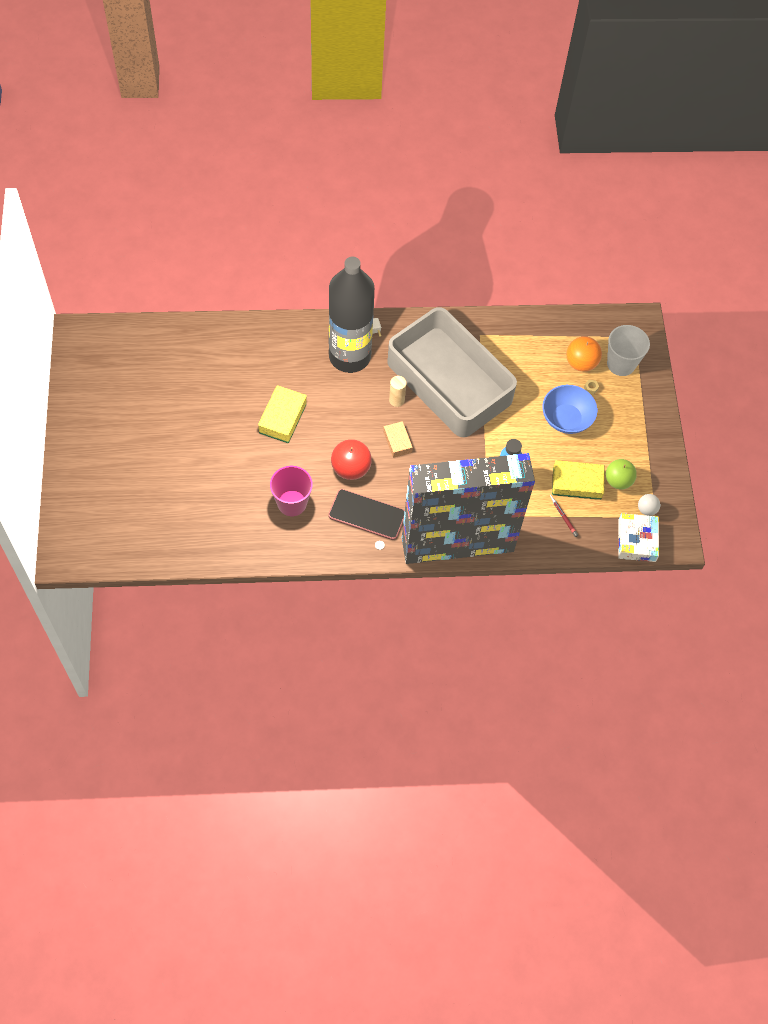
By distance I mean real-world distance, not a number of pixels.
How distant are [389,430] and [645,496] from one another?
0.52 meters

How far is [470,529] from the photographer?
8.076ft

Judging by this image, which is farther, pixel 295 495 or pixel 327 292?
pixel 327 292

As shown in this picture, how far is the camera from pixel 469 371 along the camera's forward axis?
108.58 inches

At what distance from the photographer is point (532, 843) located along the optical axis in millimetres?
2963

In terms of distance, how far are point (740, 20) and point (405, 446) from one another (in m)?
1.63

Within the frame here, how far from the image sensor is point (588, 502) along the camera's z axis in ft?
8.65

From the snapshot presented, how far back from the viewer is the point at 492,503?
237.6 cm

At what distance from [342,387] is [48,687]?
39.94 inches

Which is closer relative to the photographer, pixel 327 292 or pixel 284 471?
pixel 284 471

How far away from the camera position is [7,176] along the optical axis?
12.265 ft

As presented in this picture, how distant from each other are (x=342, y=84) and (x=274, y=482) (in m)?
1.75

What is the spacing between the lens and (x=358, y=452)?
2.59 metres

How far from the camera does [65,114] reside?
12.620ft

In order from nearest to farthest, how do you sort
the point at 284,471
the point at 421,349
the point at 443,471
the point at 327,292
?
1. the point at 443,471
2. the point at 284,471
3. the point at 421,349
4. the point at 327,292

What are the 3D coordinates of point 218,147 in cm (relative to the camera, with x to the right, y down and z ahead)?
(-47.2, -104.0, 381.4)

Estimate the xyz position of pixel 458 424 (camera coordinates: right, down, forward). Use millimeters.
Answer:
(148, -174, 2654)
